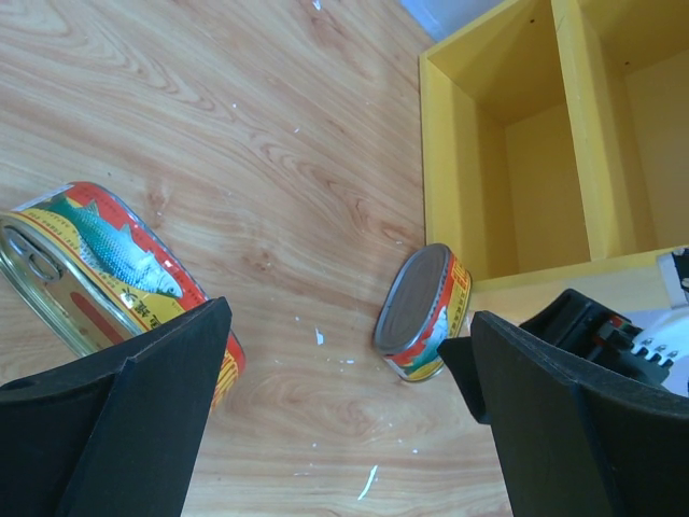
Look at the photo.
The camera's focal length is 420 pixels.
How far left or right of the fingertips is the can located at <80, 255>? Left 12.4 cm
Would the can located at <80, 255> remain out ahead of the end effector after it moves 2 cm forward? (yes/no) Yes
